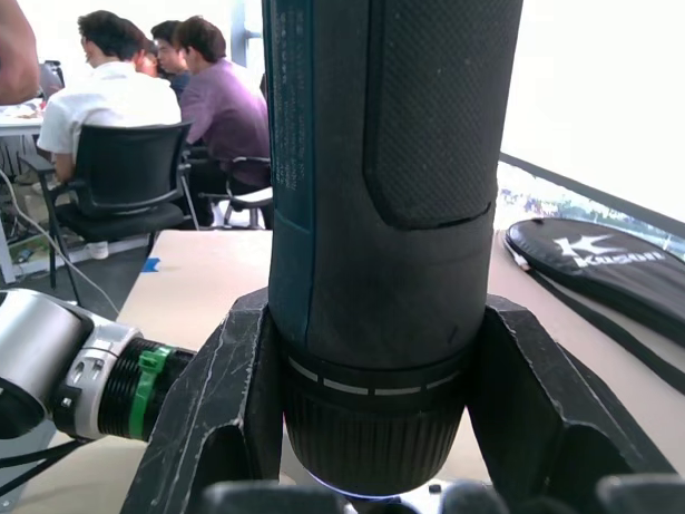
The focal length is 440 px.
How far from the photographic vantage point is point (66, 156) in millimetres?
1510

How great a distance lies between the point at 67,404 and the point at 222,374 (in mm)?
229

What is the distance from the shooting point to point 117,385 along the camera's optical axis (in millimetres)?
246

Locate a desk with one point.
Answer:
(206, 264)

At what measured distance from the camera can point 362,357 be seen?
69mm

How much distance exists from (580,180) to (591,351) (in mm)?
691

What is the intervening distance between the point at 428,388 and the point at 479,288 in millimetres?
19

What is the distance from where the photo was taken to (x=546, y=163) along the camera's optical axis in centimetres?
113.2

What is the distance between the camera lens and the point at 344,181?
0.198 feet

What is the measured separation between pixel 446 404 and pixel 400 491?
0.023m

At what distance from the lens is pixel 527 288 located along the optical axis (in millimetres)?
596

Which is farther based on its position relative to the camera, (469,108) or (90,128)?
(90,128)

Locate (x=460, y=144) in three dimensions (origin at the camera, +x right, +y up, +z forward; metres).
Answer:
(0.016, 0.015, 0.060)

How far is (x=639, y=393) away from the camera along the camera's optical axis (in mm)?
406

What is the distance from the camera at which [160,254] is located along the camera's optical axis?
0.616 metres

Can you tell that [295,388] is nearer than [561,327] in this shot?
Yes

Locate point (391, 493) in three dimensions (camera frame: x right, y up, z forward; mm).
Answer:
(10, -46, 85)

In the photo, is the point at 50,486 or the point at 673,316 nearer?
the point at 50,486
